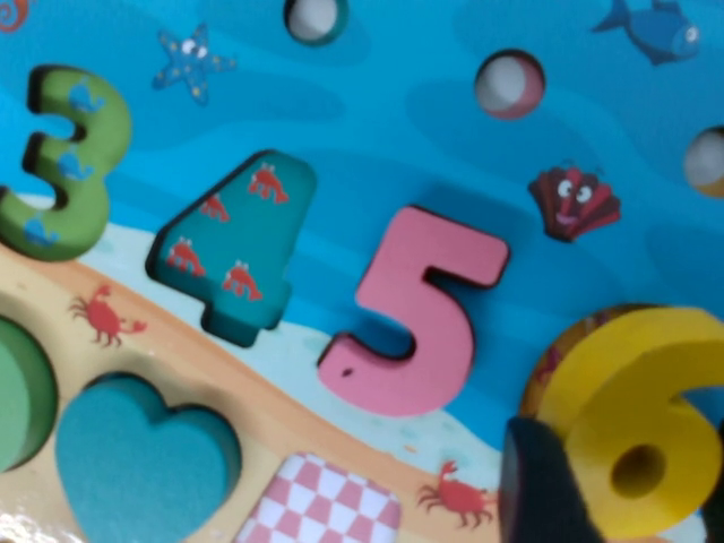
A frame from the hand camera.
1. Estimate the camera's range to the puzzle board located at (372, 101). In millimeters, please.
135 mm
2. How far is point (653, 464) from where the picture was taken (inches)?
4.5 in
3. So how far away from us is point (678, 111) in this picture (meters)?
0.126 m
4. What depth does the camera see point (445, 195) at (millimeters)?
134 mm
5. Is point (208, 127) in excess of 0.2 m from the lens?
no
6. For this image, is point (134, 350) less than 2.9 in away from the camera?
no
